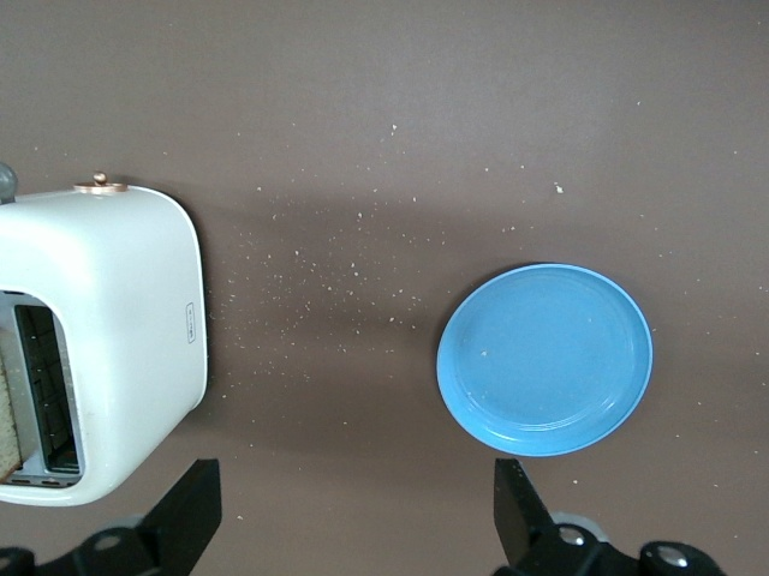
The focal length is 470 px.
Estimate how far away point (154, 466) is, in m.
0.52
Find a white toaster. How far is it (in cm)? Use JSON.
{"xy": [115, 325], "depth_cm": 31.3}
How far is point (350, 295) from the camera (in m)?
0.45
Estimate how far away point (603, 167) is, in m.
0.40
